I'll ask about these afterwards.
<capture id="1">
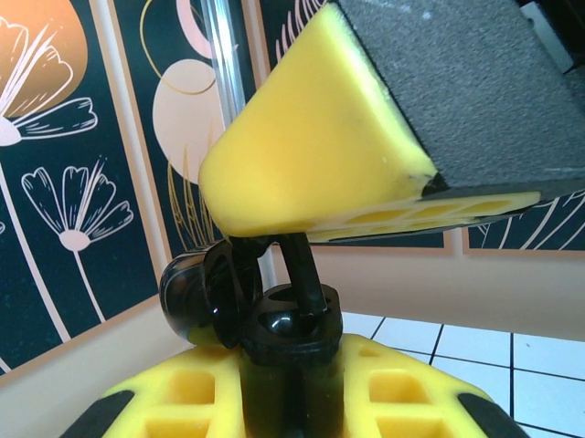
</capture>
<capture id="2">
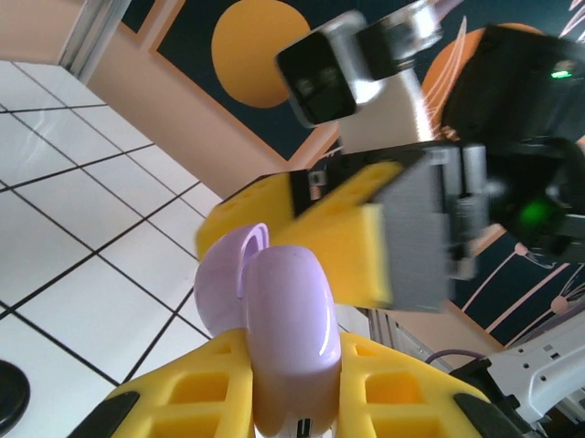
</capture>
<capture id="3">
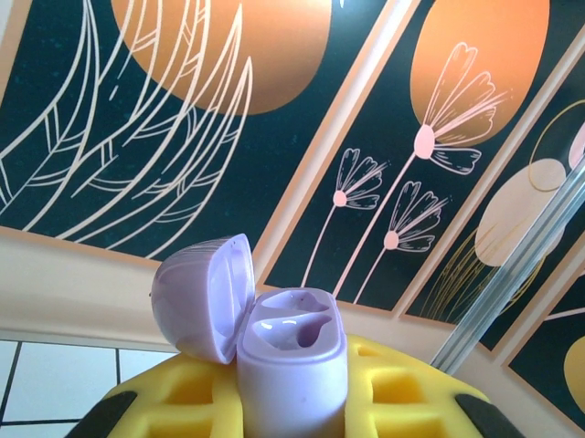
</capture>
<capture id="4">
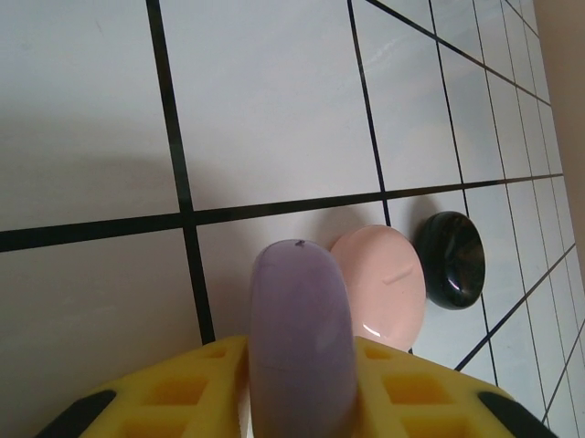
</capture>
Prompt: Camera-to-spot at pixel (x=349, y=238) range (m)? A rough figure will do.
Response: roughly 0.13 meters

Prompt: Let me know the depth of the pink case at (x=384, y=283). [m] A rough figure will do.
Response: roughly 0.12 meters

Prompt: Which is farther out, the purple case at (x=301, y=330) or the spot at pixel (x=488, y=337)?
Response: the spot at pixel (x=488, y=337)

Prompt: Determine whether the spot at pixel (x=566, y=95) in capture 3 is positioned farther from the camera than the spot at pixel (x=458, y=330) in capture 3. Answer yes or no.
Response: no

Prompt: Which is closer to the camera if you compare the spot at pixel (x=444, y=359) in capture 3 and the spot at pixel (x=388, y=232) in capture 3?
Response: the spot at pixel (x=388, y=232) in capture 3

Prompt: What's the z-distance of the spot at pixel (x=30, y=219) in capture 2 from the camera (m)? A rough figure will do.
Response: roughly 0.34 meters

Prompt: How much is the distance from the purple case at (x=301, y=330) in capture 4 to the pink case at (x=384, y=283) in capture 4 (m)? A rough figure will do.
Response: roughly 0.07 meters

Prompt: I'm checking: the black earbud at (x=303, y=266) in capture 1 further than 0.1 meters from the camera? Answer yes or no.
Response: no

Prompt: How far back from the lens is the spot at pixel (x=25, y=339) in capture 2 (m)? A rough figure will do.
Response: roughly 0.26 meters

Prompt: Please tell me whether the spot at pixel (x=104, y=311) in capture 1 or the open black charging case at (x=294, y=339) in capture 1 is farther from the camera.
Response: the spot at pixel (x=104, y=311) in capture 1

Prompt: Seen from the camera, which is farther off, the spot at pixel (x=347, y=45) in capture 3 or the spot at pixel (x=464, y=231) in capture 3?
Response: the spot at pixel (x=464, y=231) in capture 3

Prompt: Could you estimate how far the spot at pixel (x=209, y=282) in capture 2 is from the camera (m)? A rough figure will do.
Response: roughly 0.09 meters

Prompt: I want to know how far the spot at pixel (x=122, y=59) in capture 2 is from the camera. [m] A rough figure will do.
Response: roughly 0.65 meters

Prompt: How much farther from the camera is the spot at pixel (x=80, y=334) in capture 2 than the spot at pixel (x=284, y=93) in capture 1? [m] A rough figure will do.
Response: 0.23 meters

